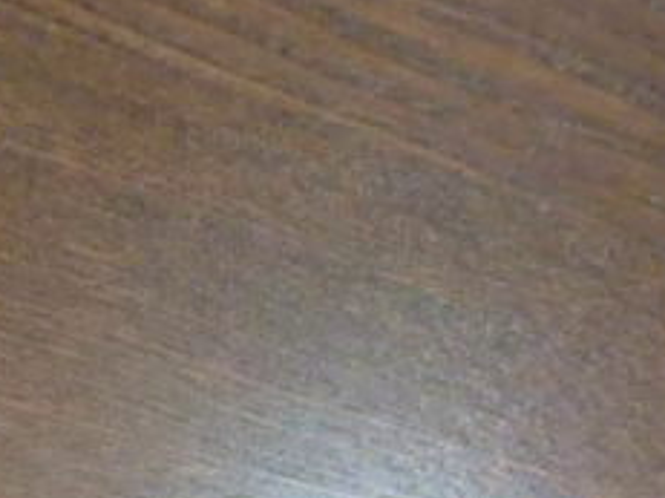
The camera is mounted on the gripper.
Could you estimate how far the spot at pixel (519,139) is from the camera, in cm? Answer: 19.1
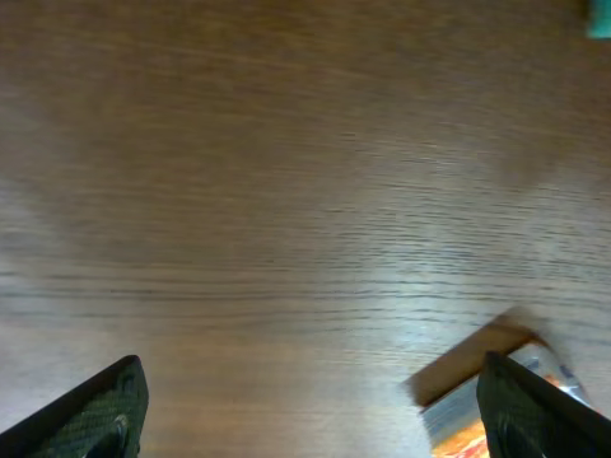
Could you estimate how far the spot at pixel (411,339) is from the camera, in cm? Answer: 19.9
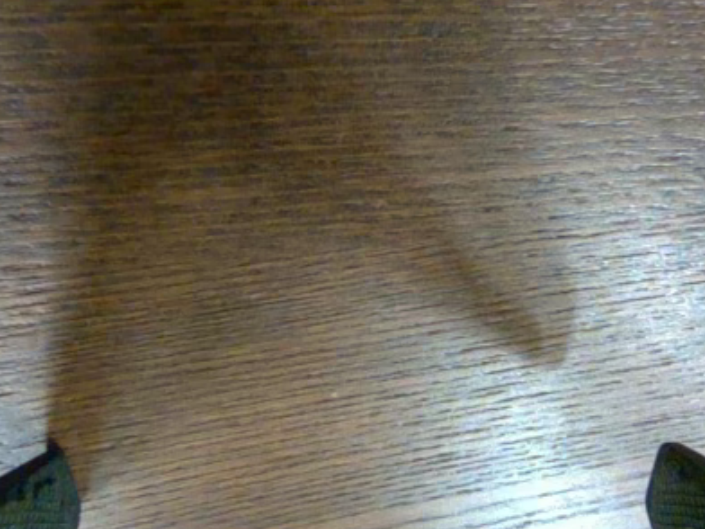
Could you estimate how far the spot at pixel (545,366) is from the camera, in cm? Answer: 10.5
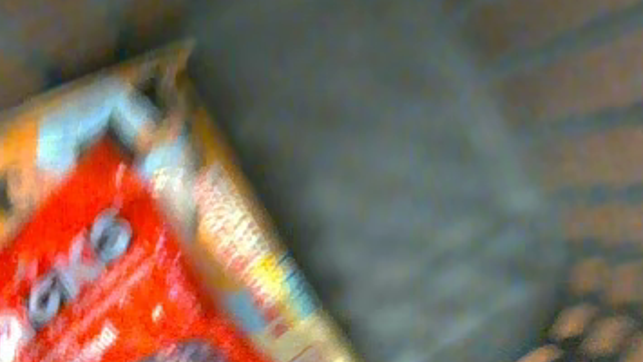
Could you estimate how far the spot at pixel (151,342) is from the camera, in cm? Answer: 26.1
